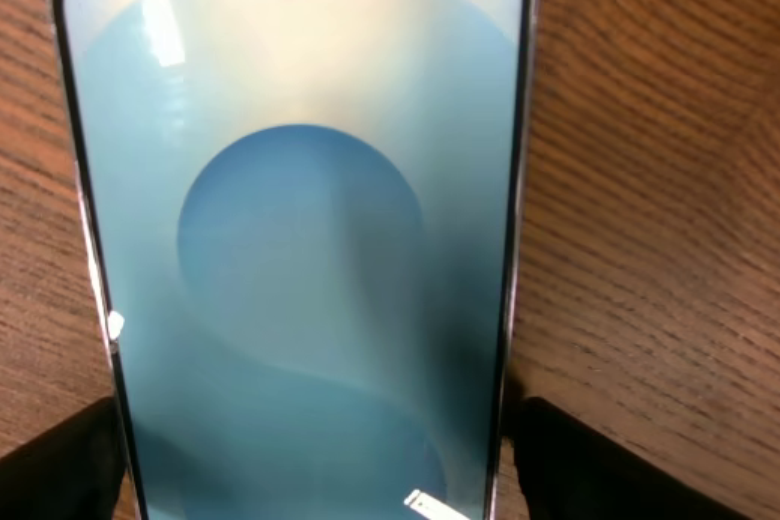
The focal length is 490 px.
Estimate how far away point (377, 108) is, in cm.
7.9
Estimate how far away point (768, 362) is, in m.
0.10
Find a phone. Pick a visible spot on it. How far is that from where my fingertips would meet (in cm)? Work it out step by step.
Where the fingertips would meet: pixel (323, 423), depth: about 9.5 cm
Phone: pixel (295, 107), depth: about 7.9 cm
Forward = object depth - fingertip depth = 7.9 - 9.5 = -1.6 cm
Right of the fingertips: about -0.4 cm
Down from the fingertips: about -5.7 cm
Distance = sqrt(forward^2 + right^2 + down^2) = sqrt((-1.6)^2 + (-0.4)^2 + (-5.7)^2) = 5.9 cm
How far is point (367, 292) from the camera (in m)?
0.09
